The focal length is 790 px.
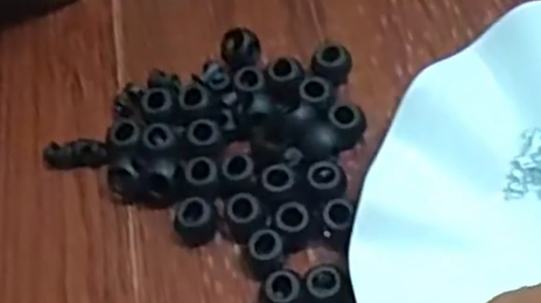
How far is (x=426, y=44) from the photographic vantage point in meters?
0.313

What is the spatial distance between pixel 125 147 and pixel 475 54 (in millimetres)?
132

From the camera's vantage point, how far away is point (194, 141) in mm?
294

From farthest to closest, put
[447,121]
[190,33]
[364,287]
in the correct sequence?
[190,33] > [447,121] > [364,287]

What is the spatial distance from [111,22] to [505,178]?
0.588ft

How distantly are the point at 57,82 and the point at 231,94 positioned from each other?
0.257 ft

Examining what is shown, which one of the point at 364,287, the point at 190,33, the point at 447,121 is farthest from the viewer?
the point at 190,33

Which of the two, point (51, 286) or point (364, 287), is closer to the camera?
point (364, 287)

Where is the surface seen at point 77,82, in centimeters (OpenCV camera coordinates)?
(-7.9, -2.8, 33.0)

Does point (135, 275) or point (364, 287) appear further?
point (135, 275)

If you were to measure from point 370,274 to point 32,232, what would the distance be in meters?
0.132

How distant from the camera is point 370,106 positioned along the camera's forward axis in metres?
0.301

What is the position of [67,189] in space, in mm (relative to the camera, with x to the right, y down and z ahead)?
(-77, 14, 305)

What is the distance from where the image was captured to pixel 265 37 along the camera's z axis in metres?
0.327

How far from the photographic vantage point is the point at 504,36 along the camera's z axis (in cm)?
28.1

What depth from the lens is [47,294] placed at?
11.21 inches

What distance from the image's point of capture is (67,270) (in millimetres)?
288

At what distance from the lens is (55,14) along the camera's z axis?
1.135 ft

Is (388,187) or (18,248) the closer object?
(388,187)

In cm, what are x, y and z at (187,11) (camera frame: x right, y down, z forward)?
(-3.6, -6.0, 34.3)

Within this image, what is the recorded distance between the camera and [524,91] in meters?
0.277

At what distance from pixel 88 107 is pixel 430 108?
13.8cm

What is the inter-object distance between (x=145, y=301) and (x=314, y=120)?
8.8cm
